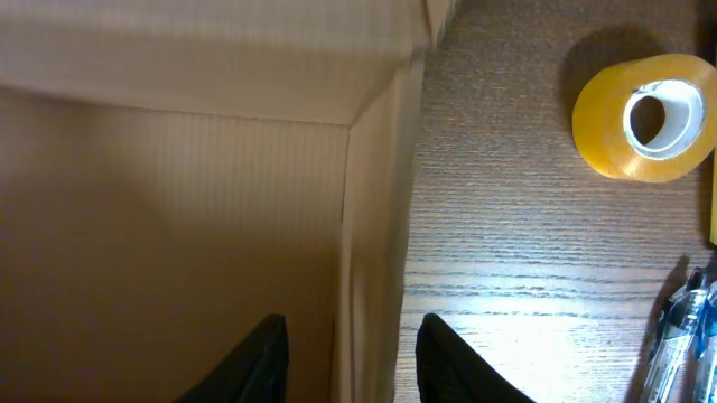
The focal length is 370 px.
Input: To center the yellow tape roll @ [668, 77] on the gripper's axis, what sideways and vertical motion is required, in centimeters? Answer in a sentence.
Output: The gripper is lined up with the yellow tape roll once it moves 12.8 centimetres to the right and 5.3 centimetres up.
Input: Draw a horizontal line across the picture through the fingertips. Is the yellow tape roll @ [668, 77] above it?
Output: Yes.
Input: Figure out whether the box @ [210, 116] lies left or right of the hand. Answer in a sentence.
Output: Aligning the TCP with the box requires a shift to the left.
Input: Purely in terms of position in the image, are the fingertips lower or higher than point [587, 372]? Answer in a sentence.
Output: The fingertips are higher in the image.
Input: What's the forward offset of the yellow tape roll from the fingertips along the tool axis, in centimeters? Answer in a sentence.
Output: Only counting the approach direction, the yellow tape roll is forward of the fingertip plane by 8.6 centimetres.
